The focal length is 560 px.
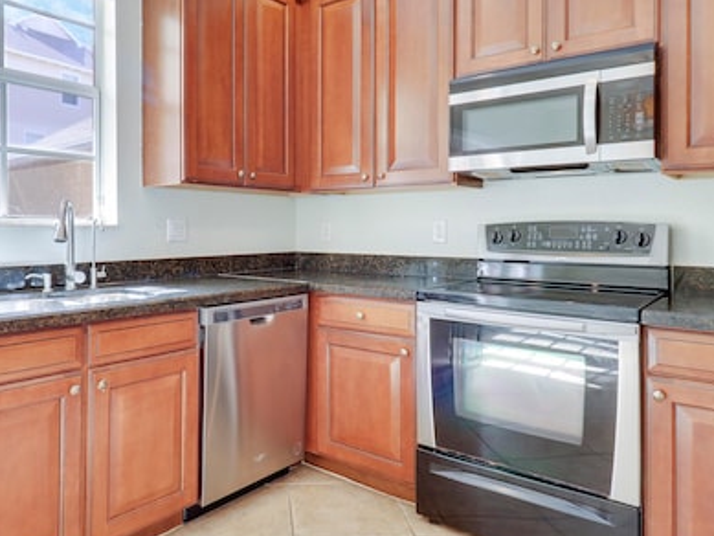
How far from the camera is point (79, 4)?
234cm

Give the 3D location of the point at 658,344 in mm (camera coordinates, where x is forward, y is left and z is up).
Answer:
(1911, -929, -233)

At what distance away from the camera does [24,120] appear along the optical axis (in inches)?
85.6

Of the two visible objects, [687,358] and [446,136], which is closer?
[687,358]

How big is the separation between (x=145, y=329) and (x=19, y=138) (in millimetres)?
1025

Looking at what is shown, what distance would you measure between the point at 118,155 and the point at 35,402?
1.24 meters

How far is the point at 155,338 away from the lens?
197cm

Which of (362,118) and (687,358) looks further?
(362,118)

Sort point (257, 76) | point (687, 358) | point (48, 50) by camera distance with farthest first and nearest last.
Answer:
point (257, 76) → point (48, 50) → point (687, 358)

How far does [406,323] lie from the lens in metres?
2.42

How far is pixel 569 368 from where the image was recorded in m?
2.03

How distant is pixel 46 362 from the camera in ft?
5.39

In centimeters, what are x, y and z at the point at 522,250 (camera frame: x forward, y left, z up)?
(265, -73, 9)

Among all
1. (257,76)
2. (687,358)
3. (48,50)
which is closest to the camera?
(687,358)

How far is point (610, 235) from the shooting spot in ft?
8.07

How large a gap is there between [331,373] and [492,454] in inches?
31.0

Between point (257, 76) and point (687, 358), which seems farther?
point (257, 76)

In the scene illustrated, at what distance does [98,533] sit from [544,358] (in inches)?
64.6

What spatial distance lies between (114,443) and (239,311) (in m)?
0.69

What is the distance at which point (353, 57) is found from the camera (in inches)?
111

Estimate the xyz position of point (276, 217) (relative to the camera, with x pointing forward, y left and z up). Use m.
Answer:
(3.33, 0.50, 0.31)

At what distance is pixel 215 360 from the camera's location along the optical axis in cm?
220

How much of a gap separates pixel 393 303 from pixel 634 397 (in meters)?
0.92
